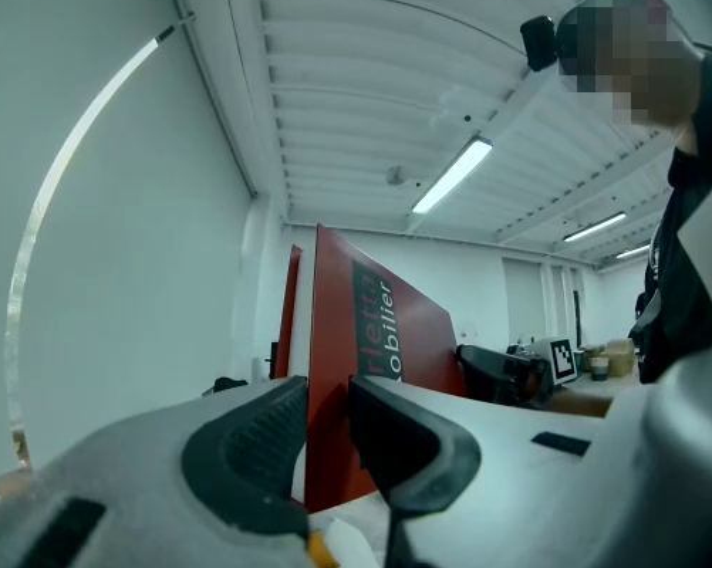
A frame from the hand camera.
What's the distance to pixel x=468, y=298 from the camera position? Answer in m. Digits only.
3.51
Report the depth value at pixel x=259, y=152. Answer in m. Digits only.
1.51
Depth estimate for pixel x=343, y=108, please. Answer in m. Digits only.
1.43
